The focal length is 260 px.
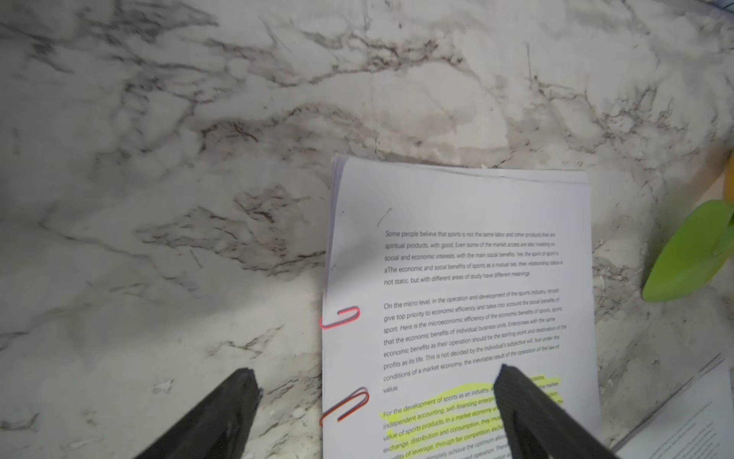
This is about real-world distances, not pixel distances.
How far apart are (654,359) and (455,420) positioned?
8.25 inches

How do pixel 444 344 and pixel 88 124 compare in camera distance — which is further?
pixel 444 344

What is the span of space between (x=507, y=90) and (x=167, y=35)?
19.8 cm

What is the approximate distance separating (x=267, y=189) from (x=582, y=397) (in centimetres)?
26.6

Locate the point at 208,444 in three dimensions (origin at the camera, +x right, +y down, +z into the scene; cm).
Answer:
(-4.3, 5.1, 6.7)

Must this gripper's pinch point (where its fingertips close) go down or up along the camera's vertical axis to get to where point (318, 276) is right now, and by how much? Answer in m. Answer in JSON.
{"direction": "up", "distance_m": 0.029}

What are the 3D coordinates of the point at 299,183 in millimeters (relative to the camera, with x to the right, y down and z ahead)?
(-37, -25, 135)

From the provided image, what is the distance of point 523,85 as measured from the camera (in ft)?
0.604

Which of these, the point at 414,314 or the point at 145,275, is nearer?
the point at 145,275

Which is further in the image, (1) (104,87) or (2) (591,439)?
(1) (104,87)

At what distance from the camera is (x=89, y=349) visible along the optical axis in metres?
0.108

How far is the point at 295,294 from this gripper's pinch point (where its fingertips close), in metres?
0.058

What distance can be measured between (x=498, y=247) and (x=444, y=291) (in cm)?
5.0

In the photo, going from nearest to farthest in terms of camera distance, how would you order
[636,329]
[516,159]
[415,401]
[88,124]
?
[88,124] → [415,401] → [516,159] → [636,329]

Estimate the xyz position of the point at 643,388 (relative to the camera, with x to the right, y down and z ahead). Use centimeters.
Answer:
(23.6, 12.5, 22.2)

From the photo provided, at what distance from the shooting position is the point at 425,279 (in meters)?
0.157

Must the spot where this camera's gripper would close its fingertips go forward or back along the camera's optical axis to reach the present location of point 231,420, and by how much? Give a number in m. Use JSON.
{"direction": "back", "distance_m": 0.017}

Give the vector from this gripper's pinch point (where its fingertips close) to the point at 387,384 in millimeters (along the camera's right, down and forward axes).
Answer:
(10, 30, 53)

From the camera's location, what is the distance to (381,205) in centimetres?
14.9

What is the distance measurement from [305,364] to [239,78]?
0.457 feet

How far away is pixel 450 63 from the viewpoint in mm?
165

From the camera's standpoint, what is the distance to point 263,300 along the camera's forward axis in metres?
0.129

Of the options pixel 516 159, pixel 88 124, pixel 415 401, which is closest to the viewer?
pixel 88 124

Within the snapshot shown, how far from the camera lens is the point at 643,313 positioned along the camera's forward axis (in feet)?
0.733

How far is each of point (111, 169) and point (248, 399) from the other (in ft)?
0.355

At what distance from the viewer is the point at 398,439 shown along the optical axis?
5.89 inches

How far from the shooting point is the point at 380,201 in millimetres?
148
